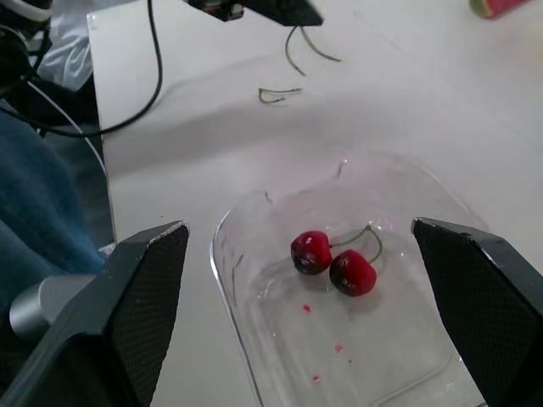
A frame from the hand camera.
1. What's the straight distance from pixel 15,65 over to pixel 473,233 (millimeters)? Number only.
396
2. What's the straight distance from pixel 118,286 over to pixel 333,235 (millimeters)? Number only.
223
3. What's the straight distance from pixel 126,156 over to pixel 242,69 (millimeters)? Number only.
187
